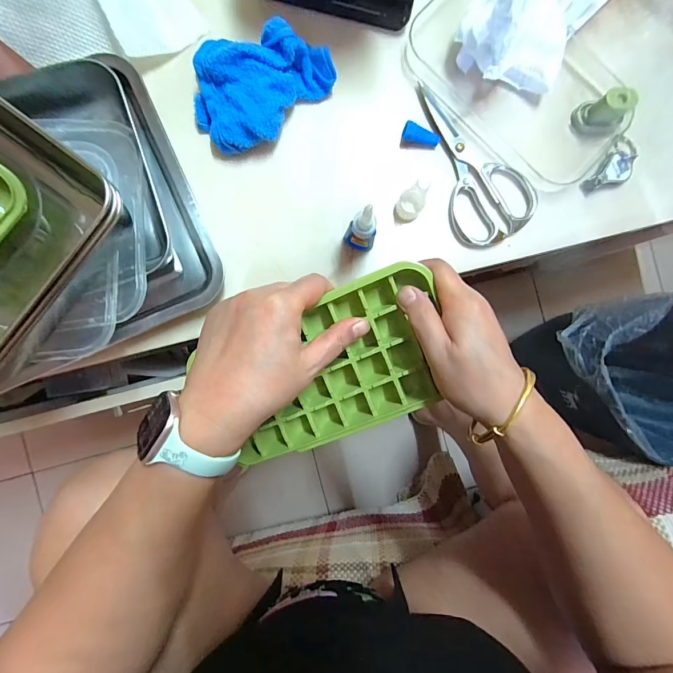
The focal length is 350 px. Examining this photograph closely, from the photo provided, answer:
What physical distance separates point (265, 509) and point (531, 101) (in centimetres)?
83.9

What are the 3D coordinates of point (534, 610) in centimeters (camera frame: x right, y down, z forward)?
(18.3, 25.3, 32.2)

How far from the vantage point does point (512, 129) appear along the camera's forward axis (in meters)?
0.389

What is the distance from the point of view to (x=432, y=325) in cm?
24.9

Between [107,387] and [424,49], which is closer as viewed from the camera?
[424,49]

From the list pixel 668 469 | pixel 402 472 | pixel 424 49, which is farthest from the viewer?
pixel 402 472

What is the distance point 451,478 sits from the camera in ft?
2.148

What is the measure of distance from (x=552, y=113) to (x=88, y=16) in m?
0.486

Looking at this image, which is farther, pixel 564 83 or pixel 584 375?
pixel 584 375

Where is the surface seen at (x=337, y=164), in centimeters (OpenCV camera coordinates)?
(0.1, -18.9, 38.5)

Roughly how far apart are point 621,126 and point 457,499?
0.585 meters

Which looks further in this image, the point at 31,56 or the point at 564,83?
the point at 564,83

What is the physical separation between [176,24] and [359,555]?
71.6 centimetres

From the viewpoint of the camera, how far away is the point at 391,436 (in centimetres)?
81.1

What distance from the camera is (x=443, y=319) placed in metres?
0.255

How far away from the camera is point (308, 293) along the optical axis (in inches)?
9.95

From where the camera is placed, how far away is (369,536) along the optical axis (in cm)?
58.9

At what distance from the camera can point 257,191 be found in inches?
14.68

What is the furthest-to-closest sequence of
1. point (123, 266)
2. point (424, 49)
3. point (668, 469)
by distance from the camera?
point (668, 469), point (424, 49), point (123, 266)

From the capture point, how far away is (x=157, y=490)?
0.738ft

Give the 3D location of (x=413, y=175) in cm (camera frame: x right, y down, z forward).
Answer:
(8.4, -17.5, 38.2)

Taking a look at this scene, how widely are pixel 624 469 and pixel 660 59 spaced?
549 millimetres

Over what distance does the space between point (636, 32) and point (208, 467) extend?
0.614m
